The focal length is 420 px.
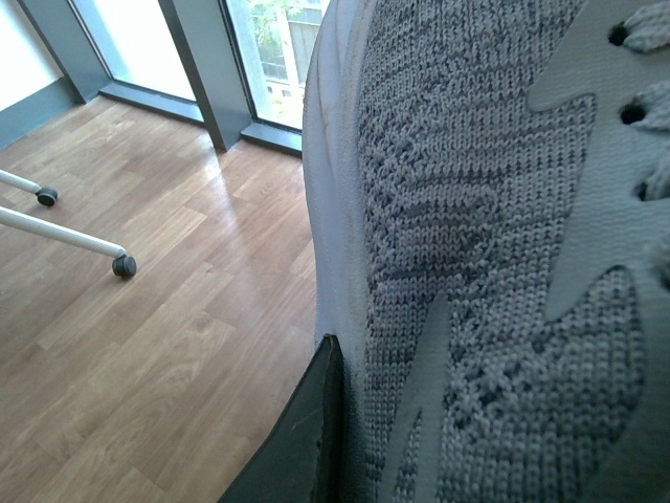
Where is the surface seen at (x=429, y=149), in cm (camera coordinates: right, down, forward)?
(1.8, -2.1, 8.0)

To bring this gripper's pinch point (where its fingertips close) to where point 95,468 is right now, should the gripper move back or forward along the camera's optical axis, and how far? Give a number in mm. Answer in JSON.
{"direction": "forward", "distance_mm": 612}

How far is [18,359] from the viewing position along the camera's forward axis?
0.886 meters

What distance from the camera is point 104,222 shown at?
116.1 cm

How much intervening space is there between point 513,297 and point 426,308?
1.5cm

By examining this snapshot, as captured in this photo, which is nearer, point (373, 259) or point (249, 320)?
point (373, 259)

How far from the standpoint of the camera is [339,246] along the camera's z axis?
98 mm

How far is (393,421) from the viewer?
0.238 feet

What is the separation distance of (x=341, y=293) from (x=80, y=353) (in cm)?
97.2

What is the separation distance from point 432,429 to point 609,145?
53 mm

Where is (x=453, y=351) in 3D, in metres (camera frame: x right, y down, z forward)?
(0.020, 0.016, 0.069)

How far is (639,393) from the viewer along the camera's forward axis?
0.054m

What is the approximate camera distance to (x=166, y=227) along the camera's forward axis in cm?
111.6

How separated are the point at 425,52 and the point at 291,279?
86.5cm

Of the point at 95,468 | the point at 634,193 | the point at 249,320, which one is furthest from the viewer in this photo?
the point at 249,320

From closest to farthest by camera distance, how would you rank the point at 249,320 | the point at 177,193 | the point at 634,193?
the point at 634,193 → the point at 249,320 → the point at 177,193

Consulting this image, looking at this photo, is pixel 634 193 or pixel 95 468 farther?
pixel 95 468

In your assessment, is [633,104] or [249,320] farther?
[249,320]

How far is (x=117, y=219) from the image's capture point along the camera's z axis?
1.164m

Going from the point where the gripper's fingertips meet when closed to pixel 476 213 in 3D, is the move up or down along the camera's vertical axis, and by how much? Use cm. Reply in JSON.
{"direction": "up", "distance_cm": 2.9}

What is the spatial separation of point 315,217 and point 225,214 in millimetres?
1054

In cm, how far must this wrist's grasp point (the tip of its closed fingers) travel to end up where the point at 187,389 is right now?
77.7

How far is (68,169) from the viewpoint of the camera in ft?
4.517

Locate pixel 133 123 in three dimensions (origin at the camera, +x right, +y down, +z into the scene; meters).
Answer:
(-0.746, -0.497, 1.540)

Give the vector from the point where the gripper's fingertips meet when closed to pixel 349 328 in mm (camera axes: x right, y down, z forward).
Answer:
(-6, -6, -14)

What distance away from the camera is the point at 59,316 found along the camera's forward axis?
0.951 metres

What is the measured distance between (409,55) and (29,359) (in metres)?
1.067
